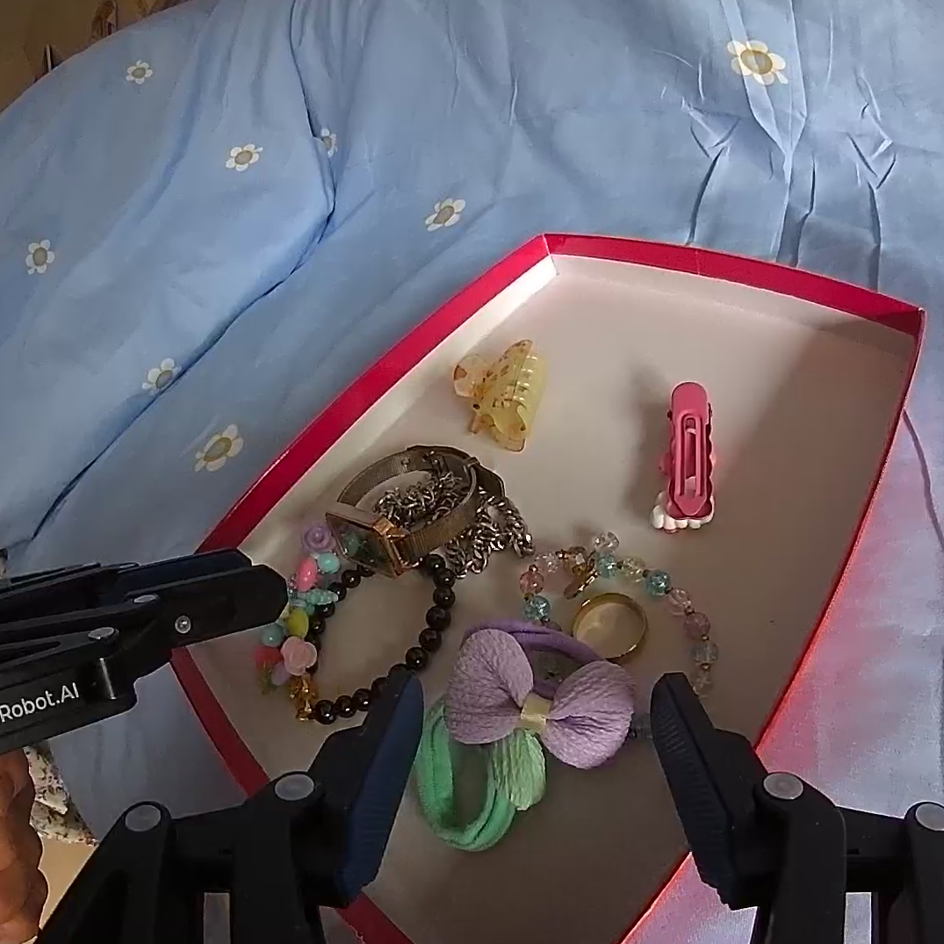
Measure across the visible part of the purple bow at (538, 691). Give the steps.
True size ≈ 4.6 cm
Edges: (452, 674), (632, 711)
Size in the image = √((632 − 452)² + (711 − 674)²) = 184 px
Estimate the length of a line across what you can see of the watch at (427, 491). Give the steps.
True size ≈ 6.1 cm
Edges: (342, 550), (475, 459)
Size in the image = √((475 − 342)² + (550 − 459)²) = 161 px
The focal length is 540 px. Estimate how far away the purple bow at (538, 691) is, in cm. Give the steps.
Depth = focal length × true size / size in the image = 540 × 4.6 / 184 = 13.5 cm
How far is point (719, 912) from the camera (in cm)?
10.3
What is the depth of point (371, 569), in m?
0.191
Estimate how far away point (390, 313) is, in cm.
36.4
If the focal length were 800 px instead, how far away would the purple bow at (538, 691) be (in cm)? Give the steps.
Depth = focal length × true size / size in the image = 800 × 4.6 / 184 = 20.0 cm
